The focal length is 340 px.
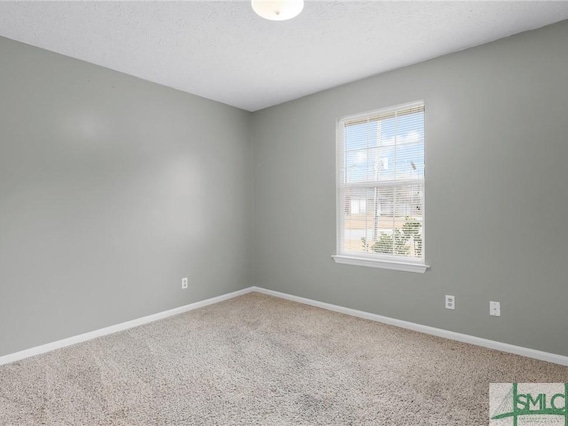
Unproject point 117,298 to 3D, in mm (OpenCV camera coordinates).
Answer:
(-1590, 815, 3181)

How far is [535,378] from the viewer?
2.31 meters

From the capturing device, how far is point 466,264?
2925mm

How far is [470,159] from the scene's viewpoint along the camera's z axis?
288 cm

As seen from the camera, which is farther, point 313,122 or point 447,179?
point 313,122

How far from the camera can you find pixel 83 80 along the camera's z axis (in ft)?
9.60

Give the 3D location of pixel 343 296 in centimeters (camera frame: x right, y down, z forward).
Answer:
(64, 91, 371)

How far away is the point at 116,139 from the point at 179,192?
2.77 feet

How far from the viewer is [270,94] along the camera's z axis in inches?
153

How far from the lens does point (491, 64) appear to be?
277 centimetres

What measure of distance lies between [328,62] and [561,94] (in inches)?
69.2

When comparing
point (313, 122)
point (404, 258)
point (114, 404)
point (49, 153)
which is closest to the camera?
point (114, 404)

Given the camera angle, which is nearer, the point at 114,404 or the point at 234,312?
the point at 114,404

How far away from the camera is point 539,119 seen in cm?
258

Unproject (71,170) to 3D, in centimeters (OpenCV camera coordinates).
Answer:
(-182, -36, 285)

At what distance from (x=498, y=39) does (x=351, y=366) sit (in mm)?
2760

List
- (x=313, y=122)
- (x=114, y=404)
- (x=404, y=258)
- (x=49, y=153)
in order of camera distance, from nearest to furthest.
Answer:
(x=114, y=404) → (x=49, y=153) → (x=404, y=258) → (x=313, y=122)

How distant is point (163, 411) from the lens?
191 cm

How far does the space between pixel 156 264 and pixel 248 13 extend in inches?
98.3

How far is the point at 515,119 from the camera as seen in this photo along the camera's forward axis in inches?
105

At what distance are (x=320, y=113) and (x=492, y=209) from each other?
1.98m

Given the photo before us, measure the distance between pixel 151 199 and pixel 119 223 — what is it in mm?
411

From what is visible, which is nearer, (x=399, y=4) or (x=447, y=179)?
(x=399, y=4)
